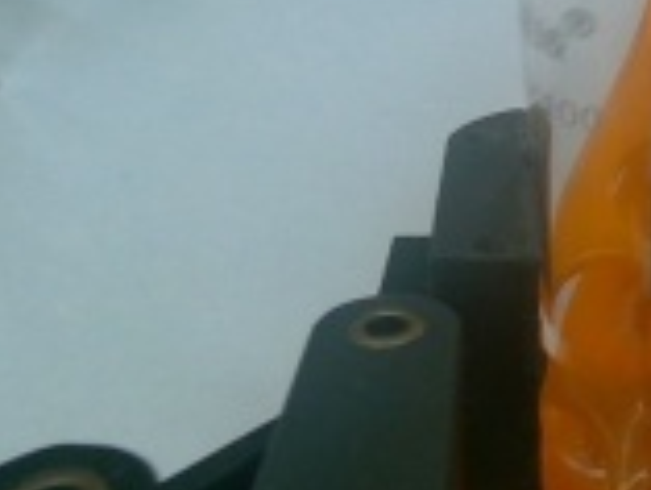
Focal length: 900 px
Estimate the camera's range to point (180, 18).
approximately 25.0 cm
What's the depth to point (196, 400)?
approximately 17.2 cm
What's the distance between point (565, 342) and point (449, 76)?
approximately 12.9 cm
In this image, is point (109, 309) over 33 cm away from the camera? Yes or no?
no
